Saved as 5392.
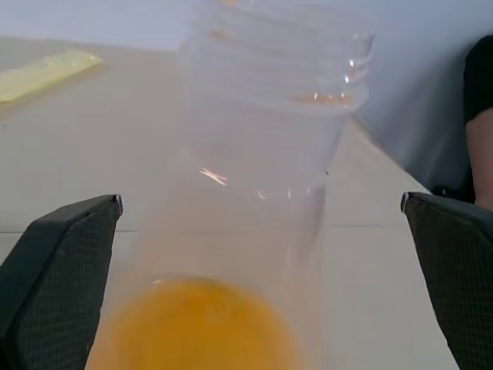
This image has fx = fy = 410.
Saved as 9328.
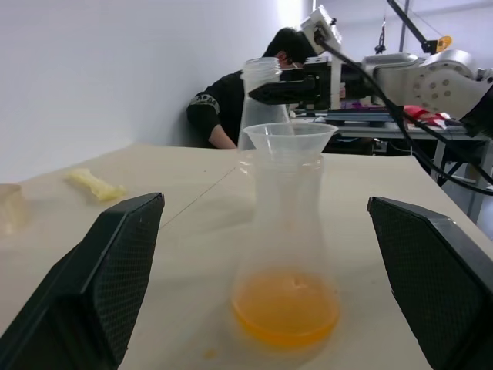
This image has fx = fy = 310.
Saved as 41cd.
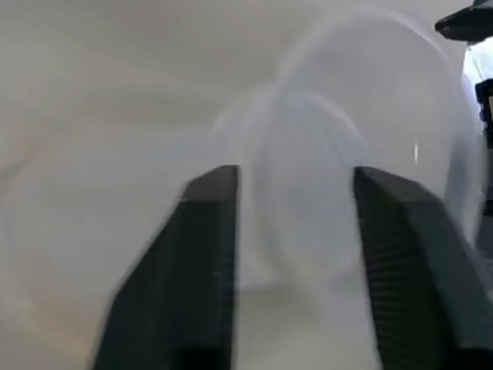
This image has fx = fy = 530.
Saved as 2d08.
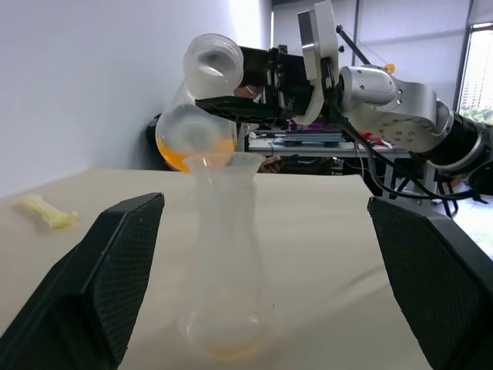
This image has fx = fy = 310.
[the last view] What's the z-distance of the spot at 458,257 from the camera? approx. 6.1 centimetres
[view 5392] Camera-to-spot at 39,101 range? approx. 43.2 centimetres
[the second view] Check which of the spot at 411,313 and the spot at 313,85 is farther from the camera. the spot at 313,85
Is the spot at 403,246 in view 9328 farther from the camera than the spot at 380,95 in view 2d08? no
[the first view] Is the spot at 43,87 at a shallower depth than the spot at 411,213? no
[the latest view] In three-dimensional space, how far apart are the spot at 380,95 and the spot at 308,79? approx. 8.5 centimetres
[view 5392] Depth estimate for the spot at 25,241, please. approx. 6.8 centimetres
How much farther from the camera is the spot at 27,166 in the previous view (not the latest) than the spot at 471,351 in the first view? 13.0 centimetres
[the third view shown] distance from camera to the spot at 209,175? approx. 9.0 centimetres
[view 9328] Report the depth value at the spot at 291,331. approx. 21.6 centimetres
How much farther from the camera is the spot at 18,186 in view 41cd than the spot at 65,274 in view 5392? 13.2 centimetres
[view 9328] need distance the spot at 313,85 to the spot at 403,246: approx. 28.3 centimetres
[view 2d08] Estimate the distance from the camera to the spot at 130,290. approx. 7.1 centimetres
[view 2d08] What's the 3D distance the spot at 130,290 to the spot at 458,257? approx. 7.3 centimetres
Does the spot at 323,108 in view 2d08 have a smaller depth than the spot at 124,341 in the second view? no
